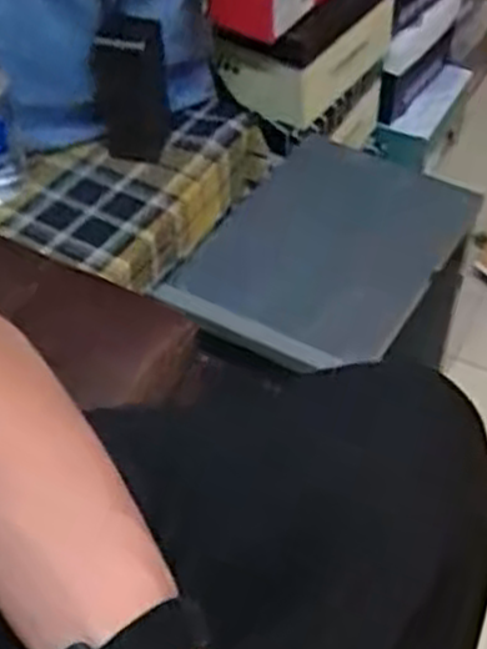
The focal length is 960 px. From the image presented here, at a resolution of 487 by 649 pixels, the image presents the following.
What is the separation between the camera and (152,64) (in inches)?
36.09

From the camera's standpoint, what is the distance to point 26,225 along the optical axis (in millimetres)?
914

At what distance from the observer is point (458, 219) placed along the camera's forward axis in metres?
1.06

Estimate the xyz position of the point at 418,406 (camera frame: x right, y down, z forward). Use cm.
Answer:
(8.6, 4.0, 46.7)

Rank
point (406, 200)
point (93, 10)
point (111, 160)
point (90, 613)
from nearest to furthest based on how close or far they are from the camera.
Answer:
1. point (90, 613)
2. point (93, 10)
3. point (111, 160)
4. point (406, 200)

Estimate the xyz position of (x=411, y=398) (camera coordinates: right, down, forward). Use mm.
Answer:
(82, 36, 466)

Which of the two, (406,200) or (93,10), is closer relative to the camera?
(93,10)

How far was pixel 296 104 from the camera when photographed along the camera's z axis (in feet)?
3.64

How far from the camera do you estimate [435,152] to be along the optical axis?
1.43 meters

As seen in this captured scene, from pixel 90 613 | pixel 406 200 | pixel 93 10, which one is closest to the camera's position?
pixel 90 613

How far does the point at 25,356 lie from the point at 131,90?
0.56 metres

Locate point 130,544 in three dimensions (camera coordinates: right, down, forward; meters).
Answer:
(-0.042, 0.082, 0.362)

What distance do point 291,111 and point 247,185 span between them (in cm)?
11.7

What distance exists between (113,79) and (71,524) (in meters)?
0.64

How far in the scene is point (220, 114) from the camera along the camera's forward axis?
1.03 metres

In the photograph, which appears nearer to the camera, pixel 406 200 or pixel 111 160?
pixel 111 160

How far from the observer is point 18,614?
36.4 cm

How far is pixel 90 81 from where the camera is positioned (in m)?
0.93

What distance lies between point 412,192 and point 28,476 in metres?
0.80

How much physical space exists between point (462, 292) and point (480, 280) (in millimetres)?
32

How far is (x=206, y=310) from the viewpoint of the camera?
906mm

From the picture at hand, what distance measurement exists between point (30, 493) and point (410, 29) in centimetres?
113.6

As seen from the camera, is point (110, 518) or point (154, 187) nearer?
point (110, 518)
